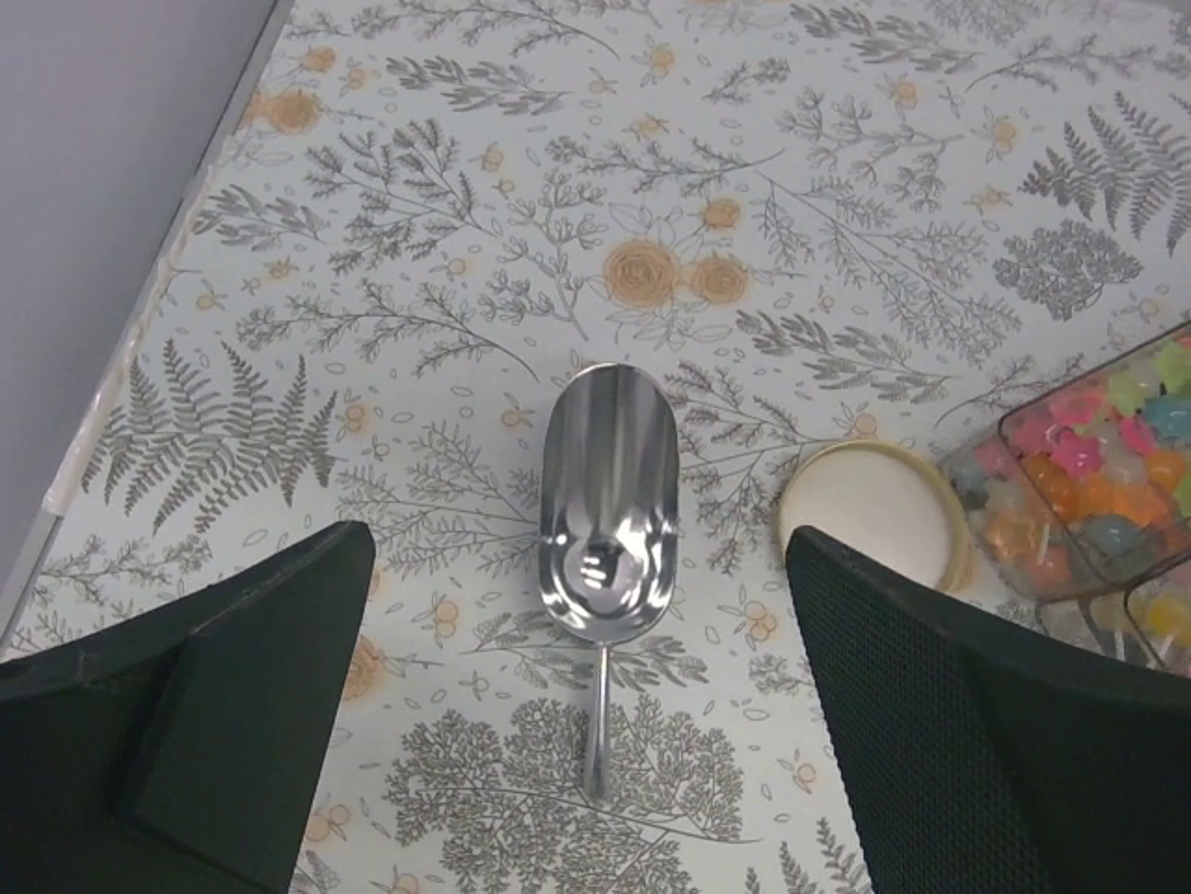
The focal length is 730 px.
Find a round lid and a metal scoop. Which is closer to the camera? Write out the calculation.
Round lid: pixel (869, 494), depth: about 34.8 cm
Metal scoop: pixel (609, 466), depth: about 29.8 cm
Depths: 29.8 < 34.8
Closer to the camera: metal scoop
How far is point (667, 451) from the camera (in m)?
0.305
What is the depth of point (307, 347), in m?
0.376
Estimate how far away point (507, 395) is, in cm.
36.6
